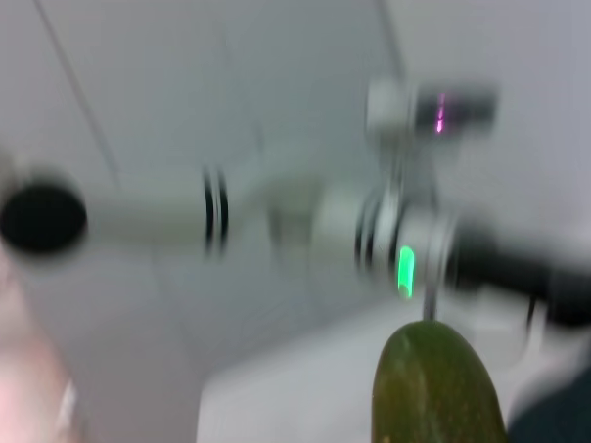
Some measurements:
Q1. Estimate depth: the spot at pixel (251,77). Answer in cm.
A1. 121

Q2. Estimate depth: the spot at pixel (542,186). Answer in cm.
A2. 88

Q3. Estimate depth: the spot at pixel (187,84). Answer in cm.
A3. 118

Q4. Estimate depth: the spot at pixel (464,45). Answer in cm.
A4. 95

